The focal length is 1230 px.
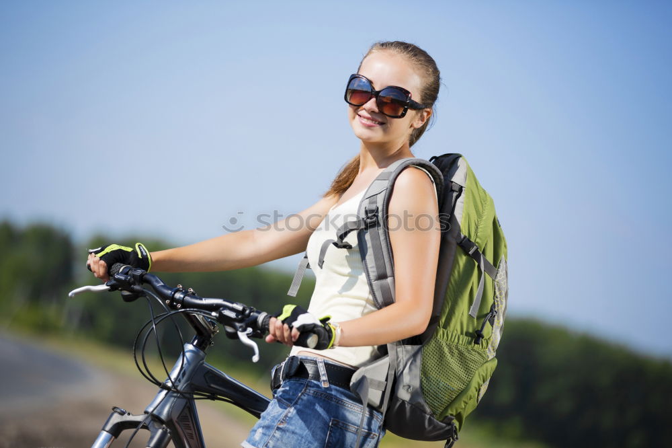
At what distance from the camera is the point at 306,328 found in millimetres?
3613

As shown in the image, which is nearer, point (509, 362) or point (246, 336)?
point (246, 336)

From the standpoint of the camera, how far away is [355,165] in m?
5.80

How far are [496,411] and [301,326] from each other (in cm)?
2082

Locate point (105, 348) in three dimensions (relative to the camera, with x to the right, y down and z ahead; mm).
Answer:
(-5930, 3194, 31812)

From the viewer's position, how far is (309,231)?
5.89m

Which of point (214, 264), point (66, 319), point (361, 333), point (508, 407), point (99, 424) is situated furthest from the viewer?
point (66, 319)

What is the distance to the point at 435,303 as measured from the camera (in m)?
4.49

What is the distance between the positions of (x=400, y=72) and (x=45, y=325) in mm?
30397

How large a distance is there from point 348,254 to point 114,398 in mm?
13643

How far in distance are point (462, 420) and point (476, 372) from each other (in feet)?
0.63

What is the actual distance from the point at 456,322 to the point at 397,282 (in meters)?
0.50

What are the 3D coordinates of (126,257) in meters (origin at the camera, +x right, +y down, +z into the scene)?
(-0.88, 0.14, 5.19)

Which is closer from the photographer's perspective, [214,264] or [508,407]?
[214,264]

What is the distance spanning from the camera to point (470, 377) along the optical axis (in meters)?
4.71

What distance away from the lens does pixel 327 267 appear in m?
4.64

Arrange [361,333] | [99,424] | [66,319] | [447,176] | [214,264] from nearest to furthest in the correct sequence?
[361,333] → [447,176] → [214,264] → [99,424] → [66,319]

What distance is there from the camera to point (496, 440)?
23656mm

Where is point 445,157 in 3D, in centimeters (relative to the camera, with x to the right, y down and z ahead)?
(45, -27, 510)

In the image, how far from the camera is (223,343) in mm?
26828

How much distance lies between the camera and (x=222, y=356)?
1067 inches

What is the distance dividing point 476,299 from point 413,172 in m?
0.58

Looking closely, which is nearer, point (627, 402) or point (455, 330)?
point (455, 330)
